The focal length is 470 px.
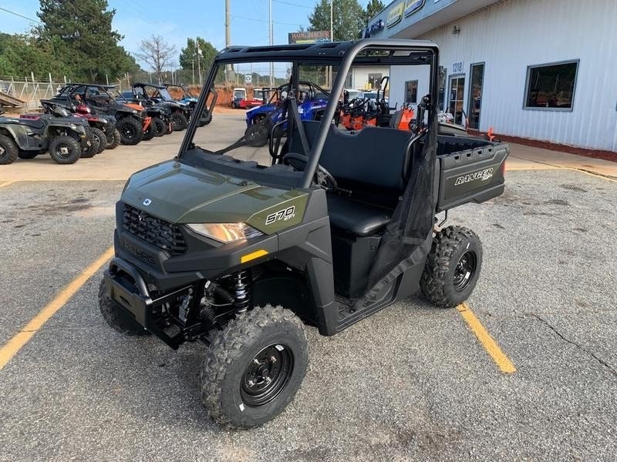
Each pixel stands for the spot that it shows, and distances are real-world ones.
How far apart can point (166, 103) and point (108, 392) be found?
16.8 m

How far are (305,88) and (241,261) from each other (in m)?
1.99

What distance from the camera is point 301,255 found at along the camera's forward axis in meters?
2.43

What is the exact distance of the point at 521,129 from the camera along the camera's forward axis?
14.7 m

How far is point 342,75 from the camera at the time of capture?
8.29 feet

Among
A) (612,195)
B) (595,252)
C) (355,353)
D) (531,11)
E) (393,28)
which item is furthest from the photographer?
(393,28)

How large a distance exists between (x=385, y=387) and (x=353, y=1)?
273ft

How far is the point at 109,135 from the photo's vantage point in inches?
510

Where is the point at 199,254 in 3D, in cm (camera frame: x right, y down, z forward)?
(-51, 11, 221)

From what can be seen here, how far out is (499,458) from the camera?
7.42 feet

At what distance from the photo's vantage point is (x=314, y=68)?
9.96 feet

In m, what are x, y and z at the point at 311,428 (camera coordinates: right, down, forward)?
(0.02, 1.03, 2.46)

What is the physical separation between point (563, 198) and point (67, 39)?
190 feet

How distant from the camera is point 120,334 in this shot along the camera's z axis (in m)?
3.34

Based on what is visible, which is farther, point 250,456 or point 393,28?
point 393,28

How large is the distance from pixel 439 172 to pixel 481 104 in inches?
605

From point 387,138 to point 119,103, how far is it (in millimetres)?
13444

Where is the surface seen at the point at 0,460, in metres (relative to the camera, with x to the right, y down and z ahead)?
(-1.47, 1.09, 2.25)

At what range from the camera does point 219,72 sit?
330 centimetres

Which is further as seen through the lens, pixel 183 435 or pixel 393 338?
pixel 393 338

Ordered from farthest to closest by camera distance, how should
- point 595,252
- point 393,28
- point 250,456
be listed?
point 393,28 → point 595,252 → point 250,456

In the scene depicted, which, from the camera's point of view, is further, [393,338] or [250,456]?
[393,338]

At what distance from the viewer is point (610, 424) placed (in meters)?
2.47
